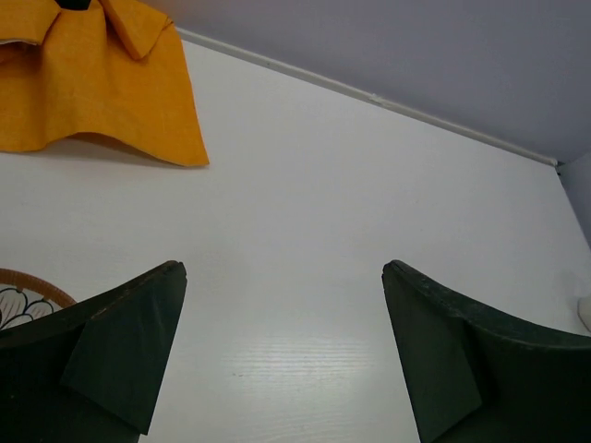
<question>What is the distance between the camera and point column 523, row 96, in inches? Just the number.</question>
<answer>27.3</answer>
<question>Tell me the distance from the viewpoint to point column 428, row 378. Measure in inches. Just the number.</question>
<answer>4.0</answer>
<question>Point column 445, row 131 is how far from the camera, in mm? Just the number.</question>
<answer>708</answer>
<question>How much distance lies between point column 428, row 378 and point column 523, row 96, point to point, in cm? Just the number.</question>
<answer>77.2</answer>
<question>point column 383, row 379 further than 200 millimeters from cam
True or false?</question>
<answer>True.</answer>
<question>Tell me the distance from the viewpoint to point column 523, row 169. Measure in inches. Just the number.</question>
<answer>30.2</answer>
